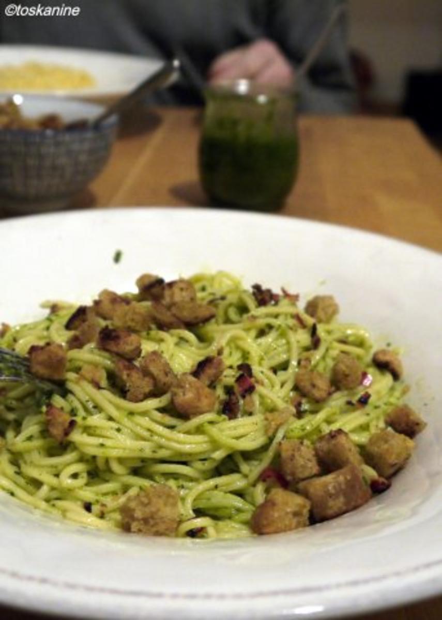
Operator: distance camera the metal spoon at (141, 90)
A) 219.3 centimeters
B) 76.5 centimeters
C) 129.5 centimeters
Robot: B)
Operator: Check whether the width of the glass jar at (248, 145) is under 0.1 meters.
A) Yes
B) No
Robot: A)
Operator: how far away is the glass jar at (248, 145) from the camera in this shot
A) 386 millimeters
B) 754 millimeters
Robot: B)
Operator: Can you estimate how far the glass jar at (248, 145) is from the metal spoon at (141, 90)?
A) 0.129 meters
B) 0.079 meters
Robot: B)
